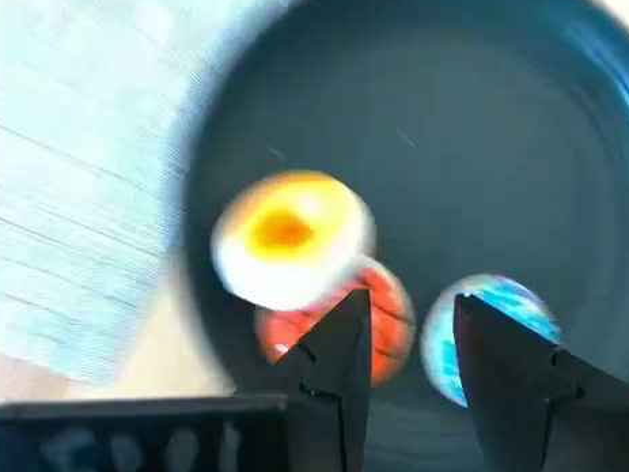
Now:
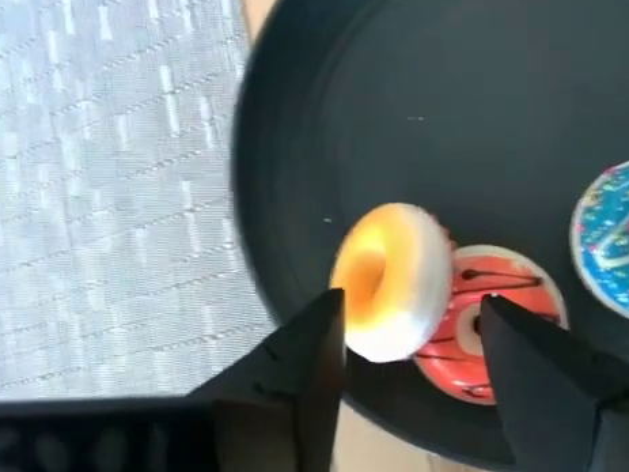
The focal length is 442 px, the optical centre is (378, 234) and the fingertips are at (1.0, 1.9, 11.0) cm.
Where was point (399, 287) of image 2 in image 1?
[319, 254]
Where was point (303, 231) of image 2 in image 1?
[248, 145]
